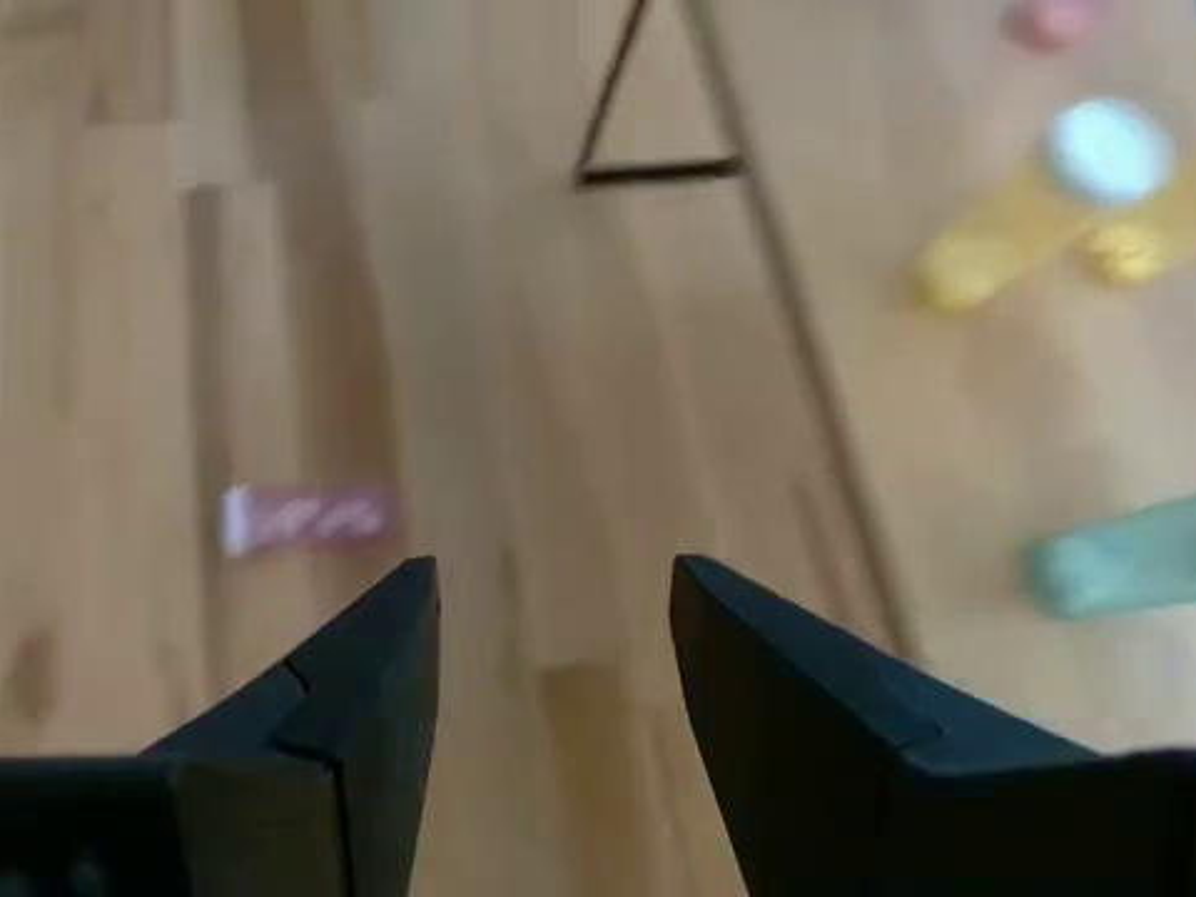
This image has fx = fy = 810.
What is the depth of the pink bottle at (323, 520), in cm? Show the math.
Actual size ≈ 7.0 cm
Endpoints: (220, 522), (389, 519)
Size in the image = √((389 − 220)² + (522 − 519)²) = 169 px
Depth = focal length × actual size / size in the image = 810 × 7.0 / 169 = 33.6 cm
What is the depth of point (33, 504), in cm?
33.0
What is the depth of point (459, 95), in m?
0.424
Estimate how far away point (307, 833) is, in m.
0.053
